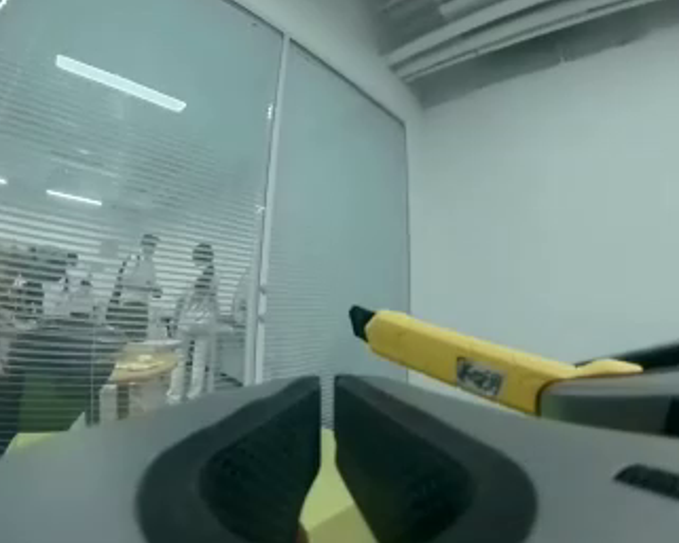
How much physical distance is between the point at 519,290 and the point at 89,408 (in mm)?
1863

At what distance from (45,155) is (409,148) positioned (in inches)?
74.82

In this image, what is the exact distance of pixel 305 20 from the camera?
128.2 cm

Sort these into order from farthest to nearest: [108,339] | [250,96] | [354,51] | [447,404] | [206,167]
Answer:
1. [354,51]
2. [250,96]
3. [206,167]
4. [108,339]
5. [447,404]

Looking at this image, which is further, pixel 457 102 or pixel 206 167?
pixel 457 102

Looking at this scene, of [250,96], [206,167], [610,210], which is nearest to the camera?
[206,167]

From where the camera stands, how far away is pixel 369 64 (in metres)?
1.676

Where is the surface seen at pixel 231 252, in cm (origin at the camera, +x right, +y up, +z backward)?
(-36.6, 6.0, -104.6)

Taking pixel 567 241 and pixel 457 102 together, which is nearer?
pixel 567 241

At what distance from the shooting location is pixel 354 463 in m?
0.098

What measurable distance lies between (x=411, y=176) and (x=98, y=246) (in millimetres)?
1743

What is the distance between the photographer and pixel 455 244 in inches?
72.56

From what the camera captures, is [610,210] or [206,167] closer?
[206,167]

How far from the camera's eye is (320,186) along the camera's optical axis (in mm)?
1361

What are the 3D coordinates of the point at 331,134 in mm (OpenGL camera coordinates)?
(-37, 652, -1419)

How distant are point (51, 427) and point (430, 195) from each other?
6.961ft

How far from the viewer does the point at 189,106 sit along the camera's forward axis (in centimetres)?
90.4

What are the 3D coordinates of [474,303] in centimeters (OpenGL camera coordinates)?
(75.2, -18.8, -172.6)

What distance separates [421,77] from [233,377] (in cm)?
218.1

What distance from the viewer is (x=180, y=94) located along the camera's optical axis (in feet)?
2.883

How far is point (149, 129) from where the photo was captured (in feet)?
2.663

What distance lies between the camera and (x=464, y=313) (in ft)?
5.758

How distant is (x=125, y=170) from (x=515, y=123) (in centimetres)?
202.5
